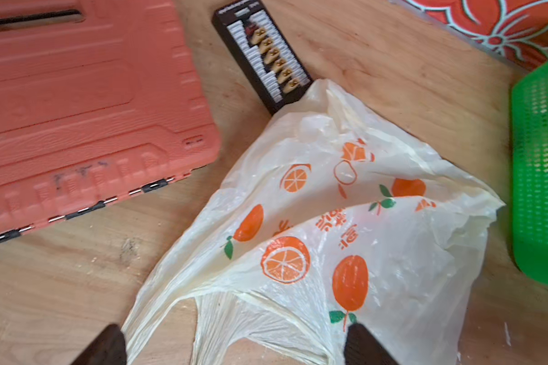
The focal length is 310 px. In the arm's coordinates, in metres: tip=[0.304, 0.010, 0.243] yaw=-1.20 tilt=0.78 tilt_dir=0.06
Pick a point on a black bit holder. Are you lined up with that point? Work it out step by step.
Black bit holder: pixel (264, 49)
Where the gripper would land if it went straight down: (170, 283)
Gap right in the image ≈ 0.101 m
Gap up in the image ≈ 0.251 m
Image right, in the arm's axes = (cos(yaw), sin(yaw)) = (cos(-1.20), sin(-1.20)) = (0.362, -0.932)
Image up, in the arm's axes = (-sin(yaw), cos(yaw)) = (0.932, 0.362)
Move = gap right × image right + gap up × image up = 0.101 × (0.362, -0.932) + 0.251 × (0.932, 0.362) = (0.270, -0.003) m
New position = tip + move = (0.304, 0.010) + (0.270, -0.003) = (0.574, 0.007) m
Length of the move = √(0.270² + (-0.003)²) = 0.270 m
Lined up (within 0.02 m)? 0.270 ≥ 0.02, so no
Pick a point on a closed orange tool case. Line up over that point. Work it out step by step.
Closed orange tool case: pixel (6, 115)
Where the gripper would land if it went straight down: (170, 283)
Gap right in the image ≈ -0.139 m
Gap up in the image ≈ 0.125 m
Image right, in the arm's axes = (cos(yaw), sin(yaw)) = (cos(-1.20), sin(-1.20)) = (0.362, -0.932)
Image up, in the arm's axes = (-sin(yaw), cos(yaw)) = (0.932, 0.362)
Move = gap right × image right + gap up × image up = -0.139 × (0.362, -0.932) + 0.125 × (0.932, 0.362) = (0.066, 0.175) m
New position = tip + move = (0.304, 0.010) + (0.066, 0.175) = (0.370, 0.185) m
Length of the move = √(0.066² + 0.175²) = 0.187 m
Lined up already (within 0.02 m)? 0.187 ≥ 0.02, so no
